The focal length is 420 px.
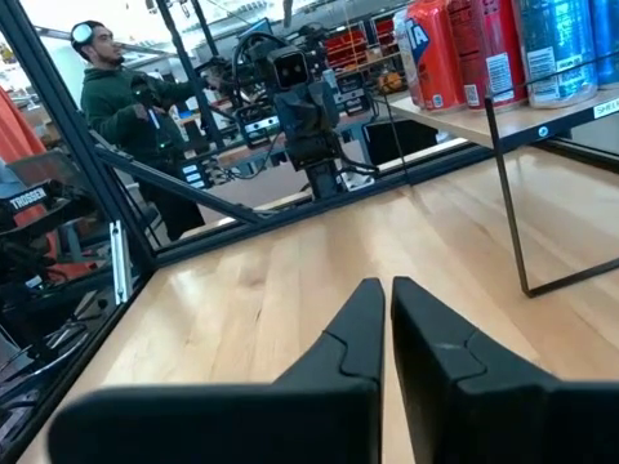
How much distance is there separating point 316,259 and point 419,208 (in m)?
0.178

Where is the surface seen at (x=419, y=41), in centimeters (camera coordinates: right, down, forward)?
(11.8, -20.2, 43.4)

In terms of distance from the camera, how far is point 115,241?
742mm

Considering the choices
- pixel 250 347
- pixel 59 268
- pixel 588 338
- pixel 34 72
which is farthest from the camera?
pixel 59 268

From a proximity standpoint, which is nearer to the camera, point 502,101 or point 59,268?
point 502,101

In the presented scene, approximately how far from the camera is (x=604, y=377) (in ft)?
0.844

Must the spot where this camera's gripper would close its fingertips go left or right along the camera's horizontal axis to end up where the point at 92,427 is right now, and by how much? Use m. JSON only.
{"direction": "left", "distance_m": 0.038}

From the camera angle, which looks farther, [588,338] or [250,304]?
[250,304]

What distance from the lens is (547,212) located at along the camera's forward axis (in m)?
0.474

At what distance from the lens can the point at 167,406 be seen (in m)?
0.036

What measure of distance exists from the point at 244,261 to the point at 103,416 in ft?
2.140

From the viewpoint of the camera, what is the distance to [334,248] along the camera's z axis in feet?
1.972

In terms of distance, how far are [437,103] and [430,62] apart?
0.044 m

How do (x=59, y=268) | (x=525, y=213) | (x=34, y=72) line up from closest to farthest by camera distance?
(x=525, y=213), (x=34, y=72), (x=59, y=268)

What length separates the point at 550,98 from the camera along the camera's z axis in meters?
0.320

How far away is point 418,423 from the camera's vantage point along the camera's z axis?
8.0 cm

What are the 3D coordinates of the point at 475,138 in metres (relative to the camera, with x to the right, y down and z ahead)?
(0.143, -0.080, 0.347)

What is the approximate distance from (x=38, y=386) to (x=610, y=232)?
661 millimetres

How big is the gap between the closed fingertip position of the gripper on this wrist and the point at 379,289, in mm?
12

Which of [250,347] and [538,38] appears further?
[250,347]

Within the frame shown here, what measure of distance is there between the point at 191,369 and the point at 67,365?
0.209 metres

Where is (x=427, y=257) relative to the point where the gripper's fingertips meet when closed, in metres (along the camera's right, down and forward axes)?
(0.120, 0.011, 0.375)

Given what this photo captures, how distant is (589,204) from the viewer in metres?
0.457

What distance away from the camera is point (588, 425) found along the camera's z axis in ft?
0.110

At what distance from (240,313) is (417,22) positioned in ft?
1.271

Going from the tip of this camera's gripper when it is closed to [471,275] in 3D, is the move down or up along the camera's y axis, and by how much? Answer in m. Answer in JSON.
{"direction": "down", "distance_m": 0.026}

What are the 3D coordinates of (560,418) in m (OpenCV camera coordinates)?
(0.023, 0.017, 0.036)
